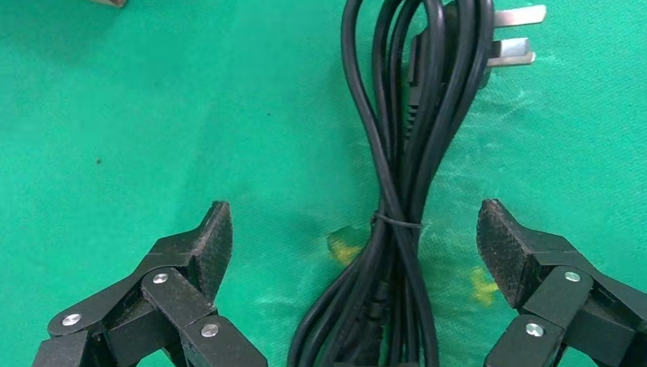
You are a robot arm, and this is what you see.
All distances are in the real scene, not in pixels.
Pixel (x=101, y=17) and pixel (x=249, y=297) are 0.167 m apart.
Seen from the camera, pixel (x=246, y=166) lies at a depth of 0.188 m.
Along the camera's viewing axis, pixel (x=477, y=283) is 0.165 m out.
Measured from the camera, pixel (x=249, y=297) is 0.187 m away.
